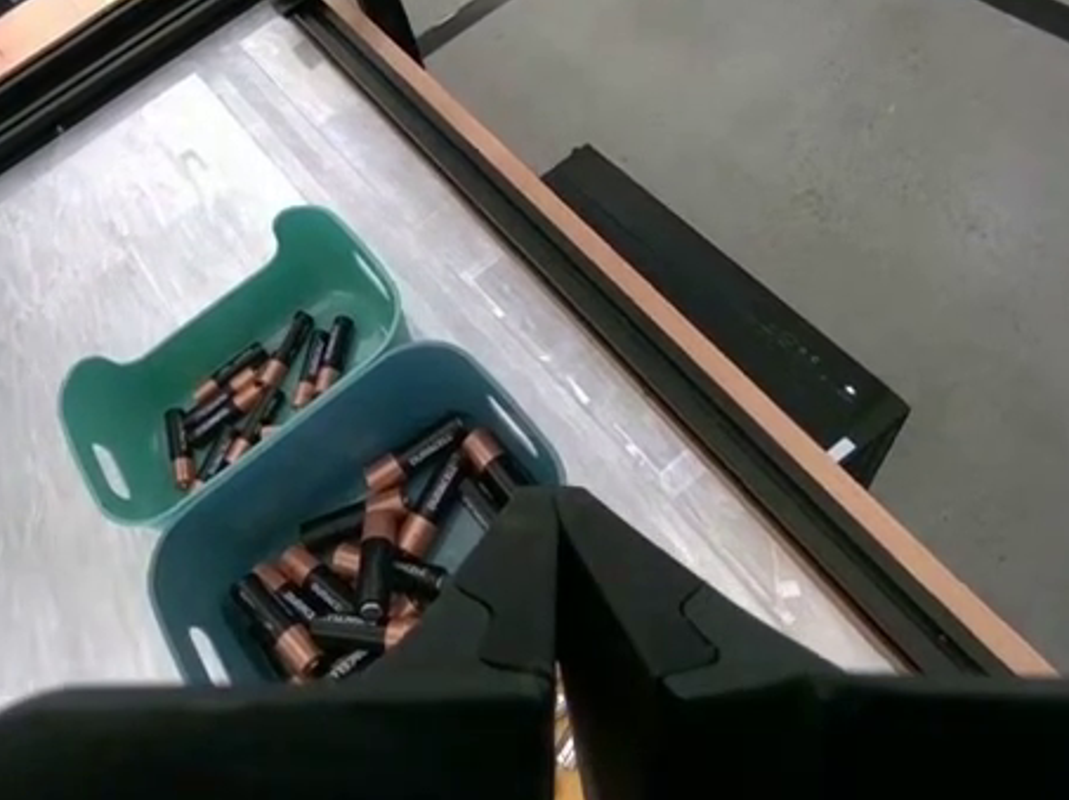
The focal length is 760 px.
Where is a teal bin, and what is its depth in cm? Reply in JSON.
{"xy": [324, 277], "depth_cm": 39.2}
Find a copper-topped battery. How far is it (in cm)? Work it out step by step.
Location: (388, 473)
Edge pixels: (366, 485), (463, 426)
Span in the image = sqrt((463 - 366)^2 + (485 - 426)^2) = 114 px
Physical span: about 5.0 cm
Distance from the camera = focal length * physical span / span in the image = 760 * 5.0 / 114 = 33.3 cm
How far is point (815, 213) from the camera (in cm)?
134.8
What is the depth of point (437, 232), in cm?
41.4
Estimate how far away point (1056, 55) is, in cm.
138.0
